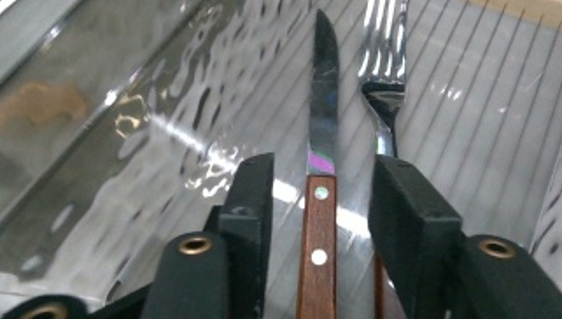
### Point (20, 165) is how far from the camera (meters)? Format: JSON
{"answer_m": 0.133}

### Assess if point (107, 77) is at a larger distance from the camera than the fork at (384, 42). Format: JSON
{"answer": false}

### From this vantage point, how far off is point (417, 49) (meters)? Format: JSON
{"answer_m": 0.205}

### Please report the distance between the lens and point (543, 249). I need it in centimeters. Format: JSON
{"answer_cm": 14.9}

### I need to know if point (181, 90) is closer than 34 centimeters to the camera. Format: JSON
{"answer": true}

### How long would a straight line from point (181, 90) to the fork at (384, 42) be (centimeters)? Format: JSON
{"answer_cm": 12.0}

